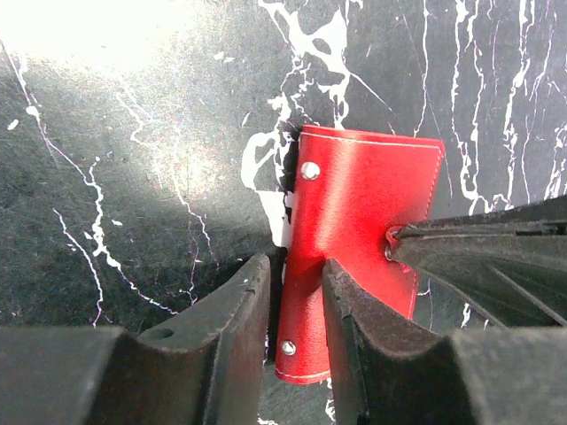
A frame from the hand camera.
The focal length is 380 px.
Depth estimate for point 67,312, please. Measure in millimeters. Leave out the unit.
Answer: 114
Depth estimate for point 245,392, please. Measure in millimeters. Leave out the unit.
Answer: 90
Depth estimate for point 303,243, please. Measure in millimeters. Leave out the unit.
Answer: 149
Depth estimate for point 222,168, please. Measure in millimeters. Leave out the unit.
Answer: 132
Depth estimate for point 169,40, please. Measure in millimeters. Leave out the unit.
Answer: 112
